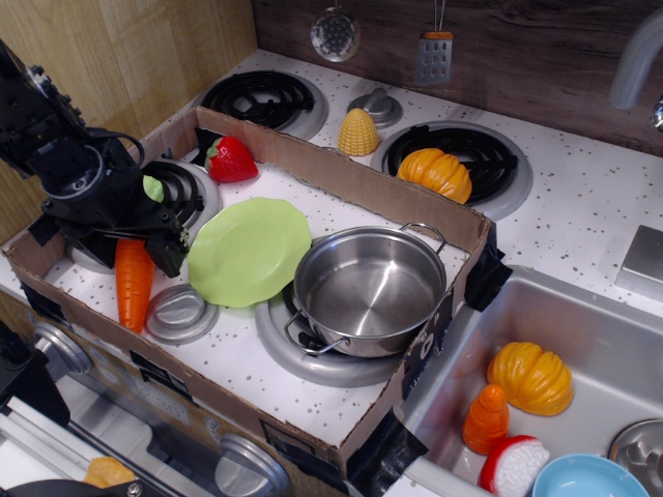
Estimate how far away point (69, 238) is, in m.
0.441
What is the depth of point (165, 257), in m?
0.428
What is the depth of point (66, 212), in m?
0.428
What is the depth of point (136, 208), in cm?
41.8
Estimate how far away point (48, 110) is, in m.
0.364
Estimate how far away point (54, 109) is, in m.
0.364
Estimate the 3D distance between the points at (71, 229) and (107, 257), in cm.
4.2
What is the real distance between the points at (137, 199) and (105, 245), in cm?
6.8
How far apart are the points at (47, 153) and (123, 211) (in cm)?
7.3
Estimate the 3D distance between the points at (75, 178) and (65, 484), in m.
0.183
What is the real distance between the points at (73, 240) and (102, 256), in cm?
2.9
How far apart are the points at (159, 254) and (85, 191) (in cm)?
6.9
